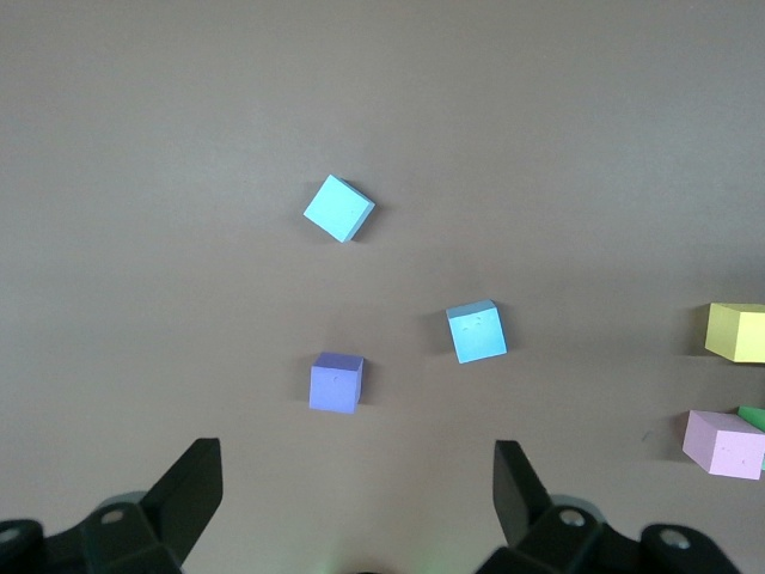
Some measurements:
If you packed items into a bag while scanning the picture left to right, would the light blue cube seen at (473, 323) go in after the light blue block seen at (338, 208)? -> yes
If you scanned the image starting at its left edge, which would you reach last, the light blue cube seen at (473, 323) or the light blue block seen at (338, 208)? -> the light blue cube
